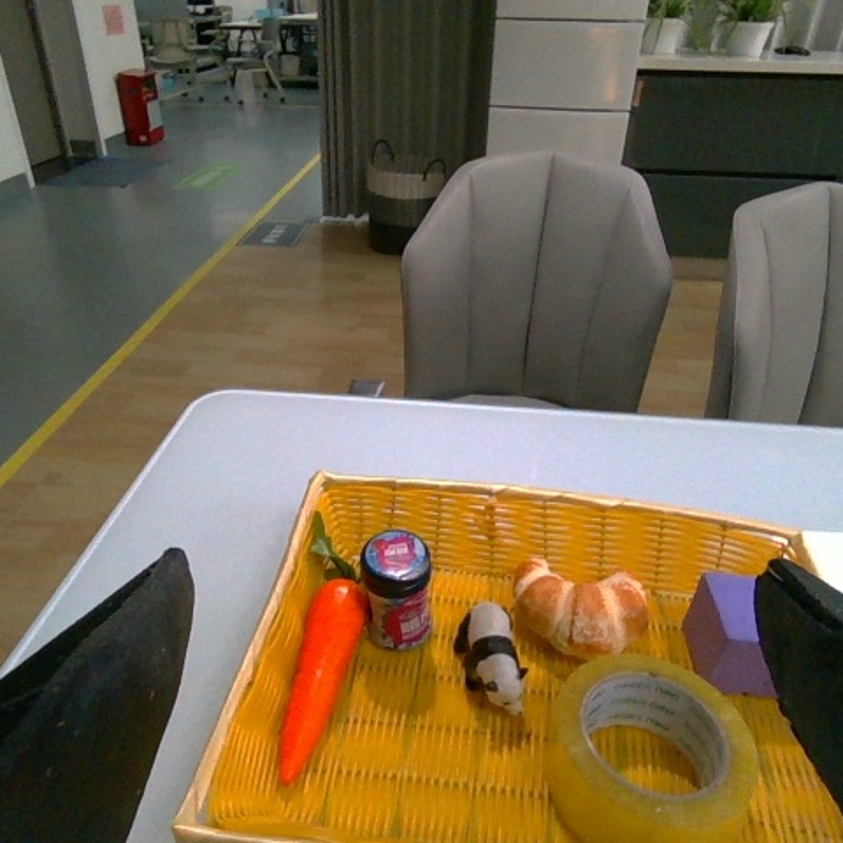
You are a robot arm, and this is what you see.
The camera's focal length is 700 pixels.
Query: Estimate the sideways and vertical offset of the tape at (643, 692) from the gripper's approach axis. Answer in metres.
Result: Right 0.140 metres; down 0.286 metres.
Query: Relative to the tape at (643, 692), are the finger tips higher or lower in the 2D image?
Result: Higher.
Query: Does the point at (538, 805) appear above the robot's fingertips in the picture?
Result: No.
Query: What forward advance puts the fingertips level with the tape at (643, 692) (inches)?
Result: ~8.4 inches.
